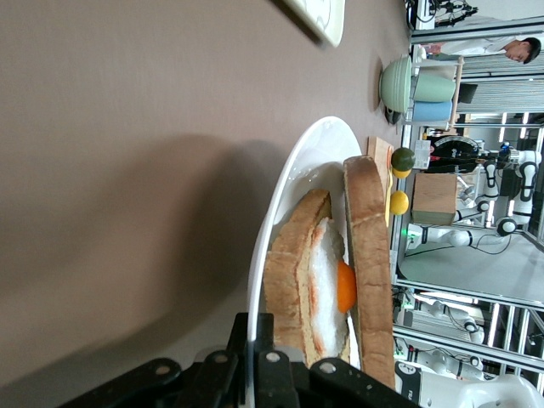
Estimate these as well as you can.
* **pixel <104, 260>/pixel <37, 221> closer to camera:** pixel <37, 221>
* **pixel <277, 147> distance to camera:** 27.9 cm
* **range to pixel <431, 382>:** 69.0 cm
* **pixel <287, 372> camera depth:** 10.8 cm
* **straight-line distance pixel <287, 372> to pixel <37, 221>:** 9.9 cm
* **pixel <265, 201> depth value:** 26.9 cm
